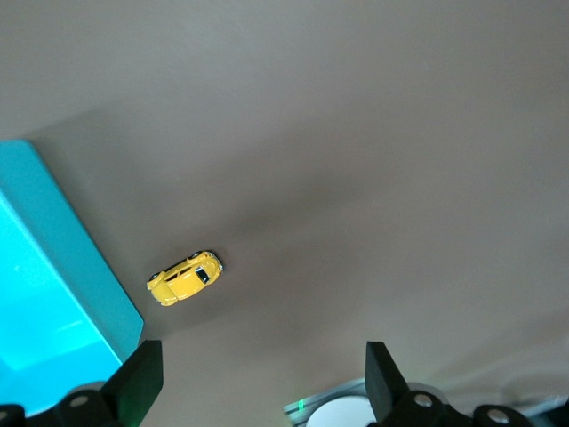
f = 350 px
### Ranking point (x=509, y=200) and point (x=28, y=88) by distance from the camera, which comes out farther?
point (x=509, y=200)

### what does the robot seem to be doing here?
probably picking up the toy car

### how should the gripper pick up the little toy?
gently, by its sides

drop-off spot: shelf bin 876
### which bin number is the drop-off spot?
bin 876

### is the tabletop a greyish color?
yes, it is

